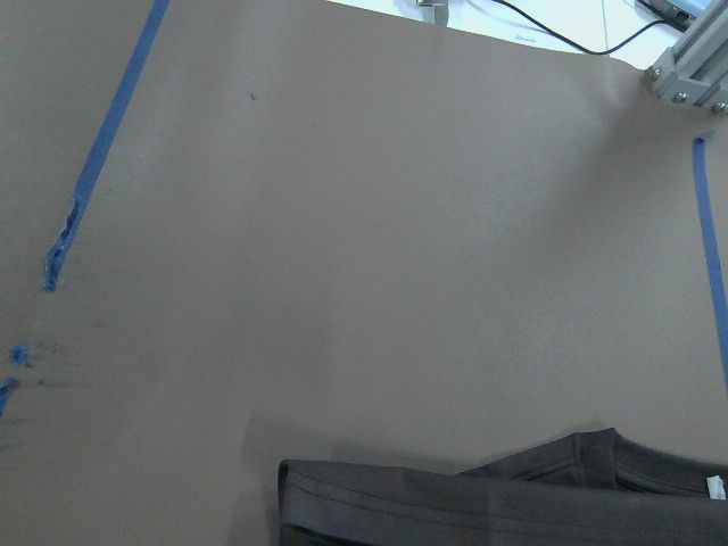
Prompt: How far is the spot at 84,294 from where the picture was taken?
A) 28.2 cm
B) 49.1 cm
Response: A

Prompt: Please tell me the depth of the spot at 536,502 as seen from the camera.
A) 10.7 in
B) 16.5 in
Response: A

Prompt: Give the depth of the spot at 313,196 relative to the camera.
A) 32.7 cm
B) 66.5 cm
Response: A

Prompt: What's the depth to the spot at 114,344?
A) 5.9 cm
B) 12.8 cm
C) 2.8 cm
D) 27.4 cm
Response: D

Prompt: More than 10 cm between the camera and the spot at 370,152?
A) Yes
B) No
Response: A

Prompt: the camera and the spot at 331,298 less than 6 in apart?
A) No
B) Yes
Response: A

